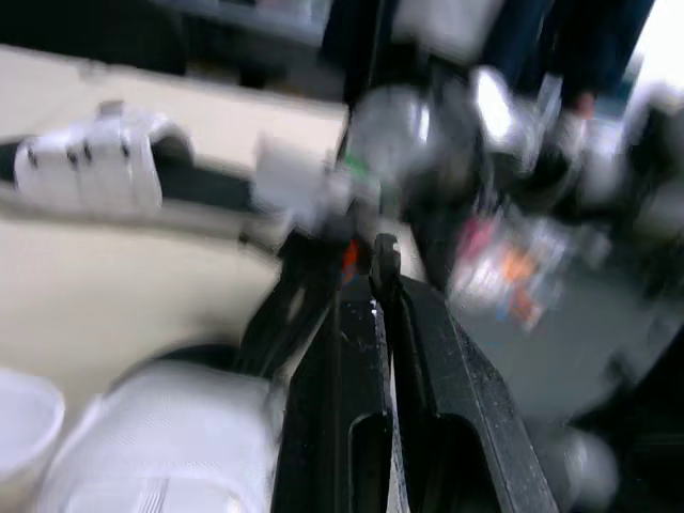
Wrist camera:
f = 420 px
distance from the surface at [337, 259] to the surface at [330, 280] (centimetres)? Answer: approx 1.1 cm
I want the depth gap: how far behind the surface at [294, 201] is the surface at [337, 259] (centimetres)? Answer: by 2.8 cm
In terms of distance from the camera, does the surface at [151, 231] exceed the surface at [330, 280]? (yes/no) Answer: Yes.
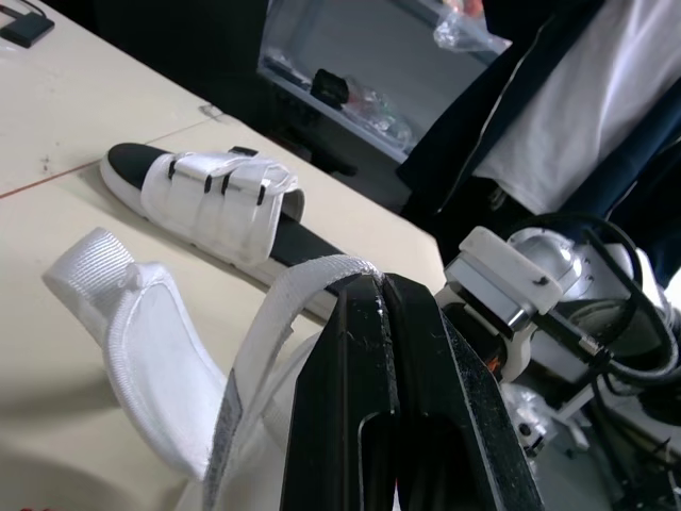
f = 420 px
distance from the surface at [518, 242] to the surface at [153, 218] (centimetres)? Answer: approx 25.9 cm
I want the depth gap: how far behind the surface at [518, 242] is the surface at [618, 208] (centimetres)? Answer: by 62.8 cm
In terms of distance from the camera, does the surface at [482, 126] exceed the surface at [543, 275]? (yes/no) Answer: Yes.
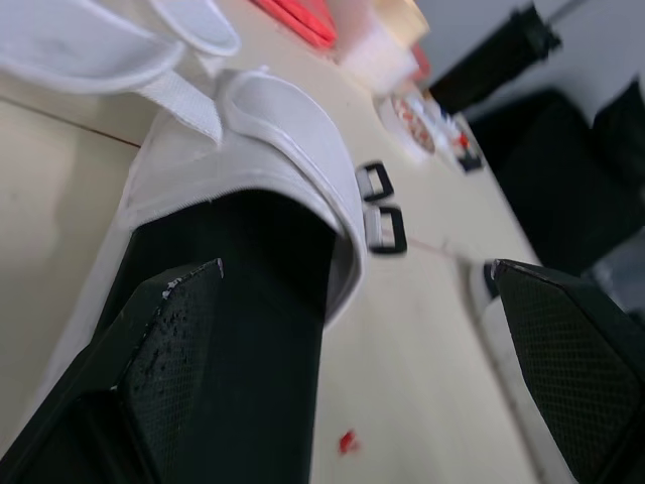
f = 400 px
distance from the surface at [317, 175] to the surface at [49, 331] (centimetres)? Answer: approx 10.0 cm
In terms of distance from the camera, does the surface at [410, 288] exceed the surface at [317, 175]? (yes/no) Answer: Yes.
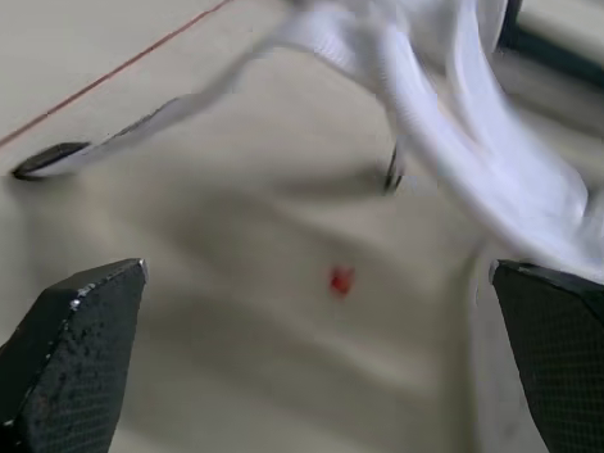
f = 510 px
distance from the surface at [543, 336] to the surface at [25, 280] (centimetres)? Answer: approx 13.4 cm
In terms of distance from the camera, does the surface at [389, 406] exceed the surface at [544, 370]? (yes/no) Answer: Yes.
